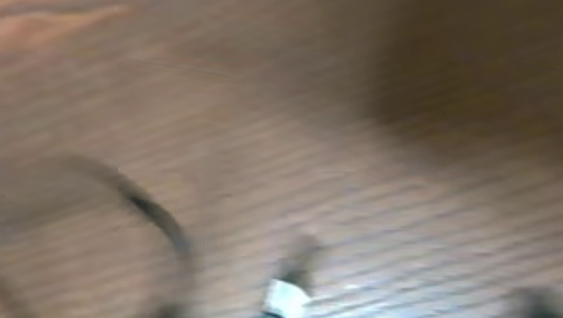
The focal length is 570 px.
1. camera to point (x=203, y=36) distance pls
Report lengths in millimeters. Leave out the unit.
208
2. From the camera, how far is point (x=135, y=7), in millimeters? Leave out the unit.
215
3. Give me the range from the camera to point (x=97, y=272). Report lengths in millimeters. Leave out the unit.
217
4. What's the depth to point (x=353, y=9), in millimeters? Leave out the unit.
193
